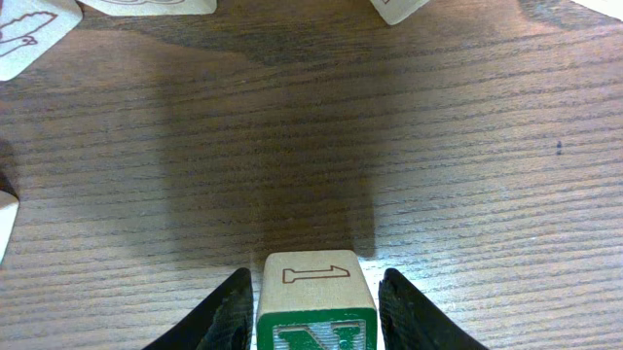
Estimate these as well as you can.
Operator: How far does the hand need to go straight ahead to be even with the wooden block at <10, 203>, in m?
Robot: Close to 0.008m.
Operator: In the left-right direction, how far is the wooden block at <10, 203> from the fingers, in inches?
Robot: 3.5in to the left, roughly.
